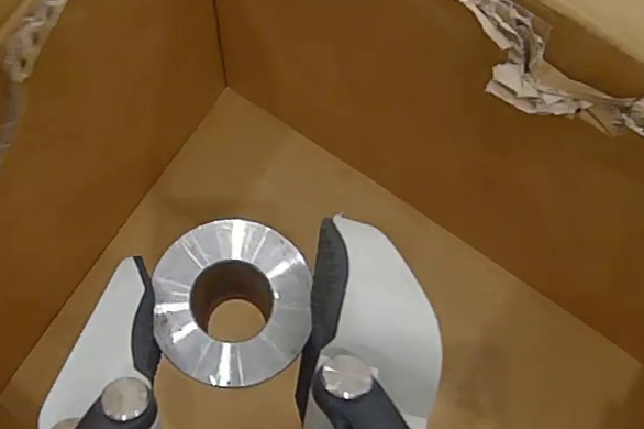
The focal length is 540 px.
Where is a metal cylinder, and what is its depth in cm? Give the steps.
Pixel: (280, 276)
Edge pixels: (232, 219), (232, 386)
Size in the image = 386 - 219 = 167 px
Actual size ~ 3.8 cm
Distance from the camera = focal length * actual size / size in the image = 540 * 3.8 / 167 = 12.3 cm
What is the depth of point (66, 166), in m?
0.201
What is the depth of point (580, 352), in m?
0.276
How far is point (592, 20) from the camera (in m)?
0.134
